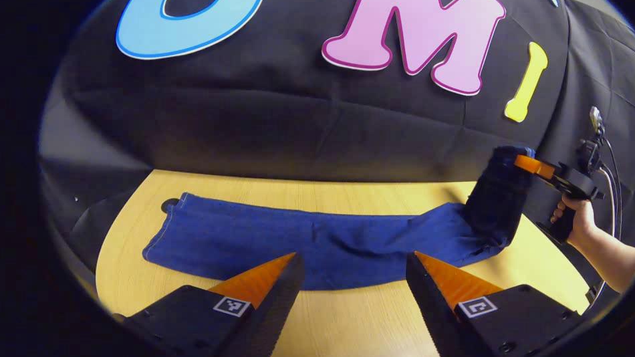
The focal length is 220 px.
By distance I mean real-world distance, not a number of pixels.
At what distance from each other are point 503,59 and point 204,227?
768mm

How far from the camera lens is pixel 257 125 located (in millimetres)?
383

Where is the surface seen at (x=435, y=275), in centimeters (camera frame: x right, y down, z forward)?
(6.5, 6.7, 9.9)

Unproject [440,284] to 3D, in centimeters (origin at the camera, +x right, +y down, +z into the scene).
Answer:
(6.2, 6.8, 8.9)

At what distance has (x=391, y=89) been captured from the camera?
0.331 meters

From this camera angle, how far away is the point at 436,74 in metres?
0.302

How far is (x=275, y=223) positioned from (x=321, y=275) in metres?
0.153

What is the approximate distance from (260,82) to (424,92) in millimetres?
299

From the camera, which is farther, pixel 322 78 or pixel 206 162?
pixel 206 162

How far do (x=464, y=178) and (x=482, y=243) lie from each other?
0.289 m

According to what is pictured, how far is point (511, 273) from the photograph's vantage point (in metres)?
0.340

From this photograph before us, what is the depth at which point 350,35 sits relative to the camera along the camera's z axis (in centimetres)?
25.3

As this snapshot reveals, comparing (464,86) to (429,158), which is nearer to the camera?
(464,86)

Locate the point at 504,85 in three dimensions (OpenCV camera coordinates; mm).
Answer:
(429, -243, 311)

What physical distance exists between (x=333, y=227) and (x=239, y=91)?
34.4 centimetres

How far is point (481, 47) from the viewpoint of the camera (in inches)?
9.70

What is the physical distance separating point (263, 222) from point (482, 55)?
599 mm

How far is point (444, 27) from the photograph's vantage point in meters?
0.226

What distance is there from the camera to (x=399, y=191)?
561 millimetres

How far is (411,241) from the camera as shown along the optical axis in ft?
1.337
